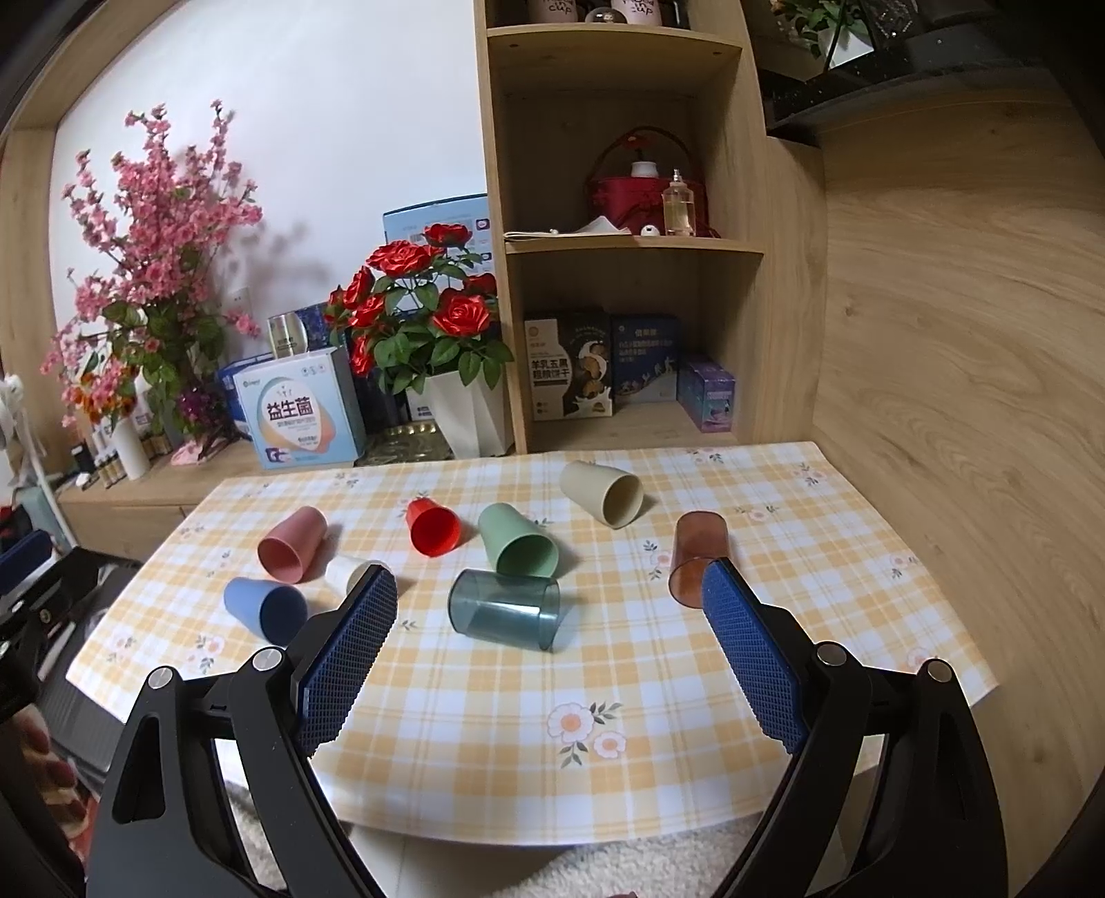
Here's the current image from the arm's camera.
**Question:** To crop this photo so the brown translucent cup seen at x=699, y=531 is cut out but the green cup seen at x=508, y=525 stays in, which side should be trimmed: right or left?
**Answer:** right

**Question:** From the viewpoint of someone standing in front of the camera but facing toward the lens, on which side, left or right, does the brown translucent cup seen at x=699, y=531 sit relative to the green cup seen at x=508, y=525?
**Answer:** left

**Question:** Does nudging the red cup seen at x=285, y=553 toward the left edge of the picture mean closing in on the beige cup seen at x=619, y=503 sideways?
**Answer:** no

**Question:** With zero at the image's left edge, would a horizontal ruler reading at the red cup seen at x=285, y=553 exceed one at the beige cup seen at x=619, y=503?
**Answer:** no

